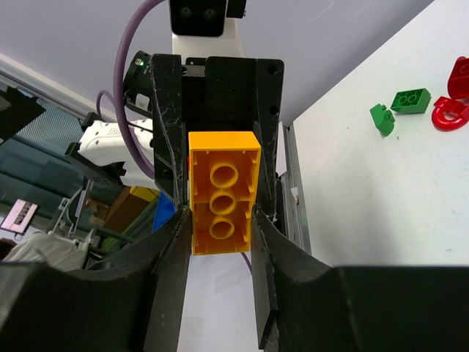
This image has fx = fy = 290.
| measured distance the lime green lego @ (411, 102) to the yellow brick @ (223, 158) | 449 mm |
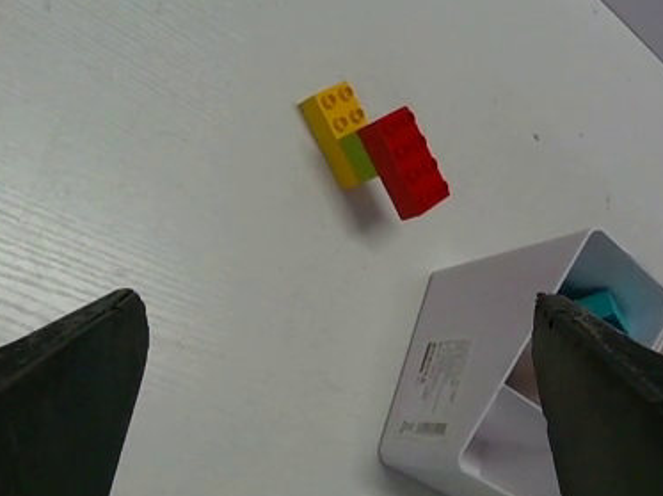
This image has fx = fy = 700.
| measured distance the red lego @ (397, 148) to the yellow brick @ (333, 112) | 54 mm |
